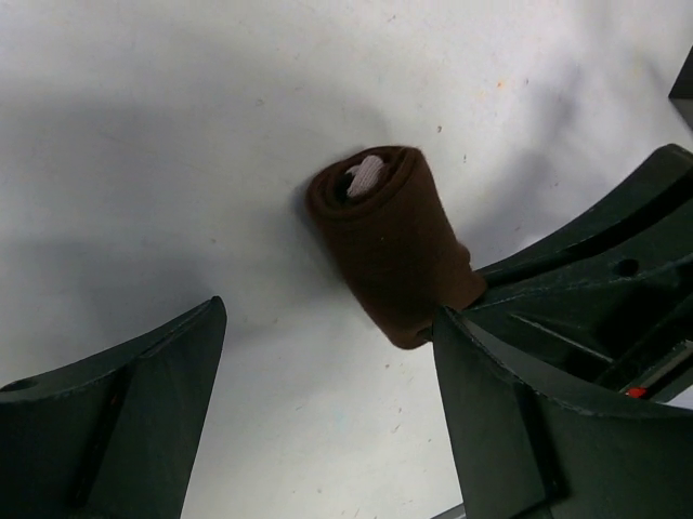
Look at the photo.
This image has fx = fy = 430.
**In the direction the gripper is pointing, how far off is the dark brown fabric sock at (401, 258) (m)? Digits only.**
0.019

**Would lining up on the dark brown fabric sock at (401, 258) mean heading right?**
Yes.

